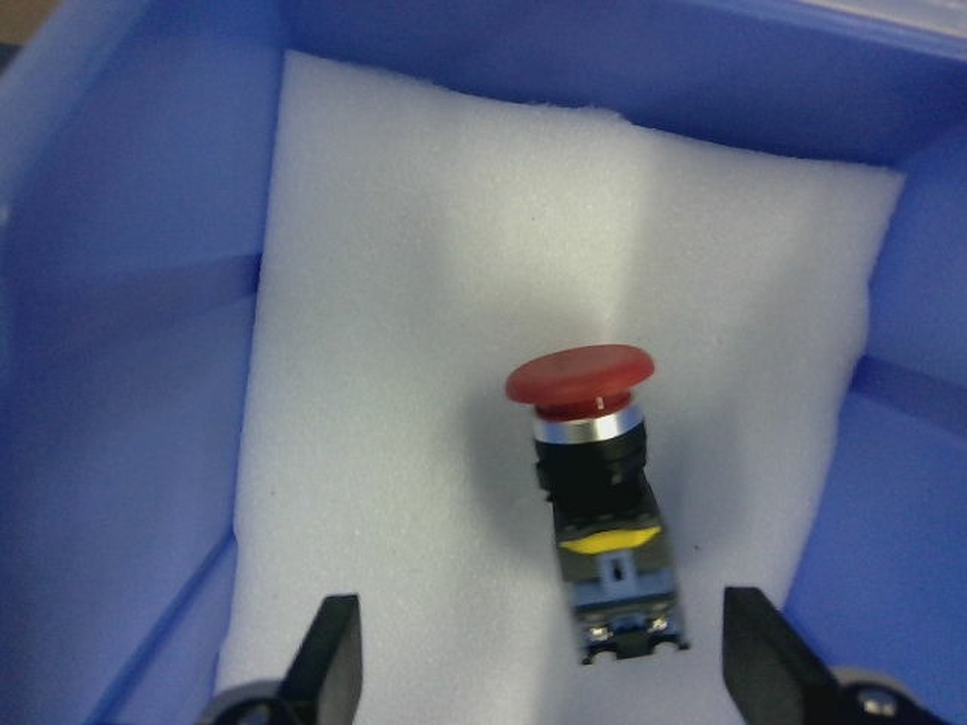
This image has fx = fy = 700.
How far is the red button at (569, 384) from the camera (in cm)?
17.6
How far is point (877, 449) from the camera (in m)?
0.195
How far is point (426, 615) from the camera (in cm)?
21.6
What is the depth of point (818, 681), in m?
0.112
